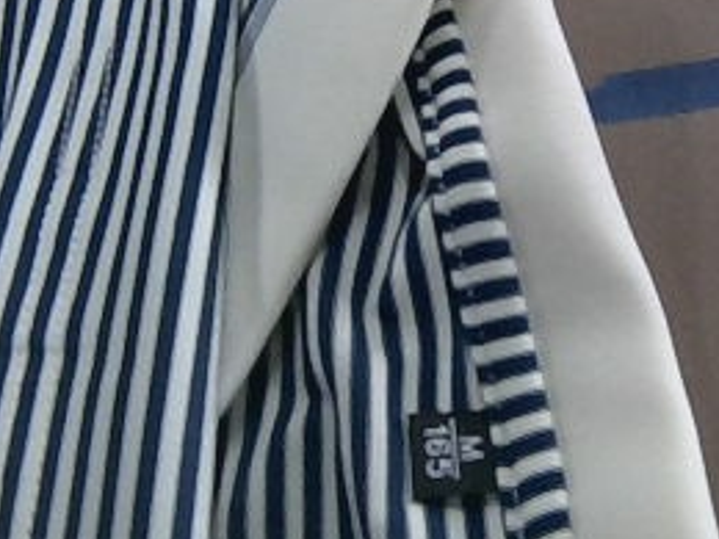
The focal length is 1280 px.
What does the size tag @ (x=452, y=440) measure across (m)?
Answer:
Around 0.012 m across.
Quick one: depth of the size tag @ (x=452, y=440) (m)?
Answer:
That's 0.202 m.
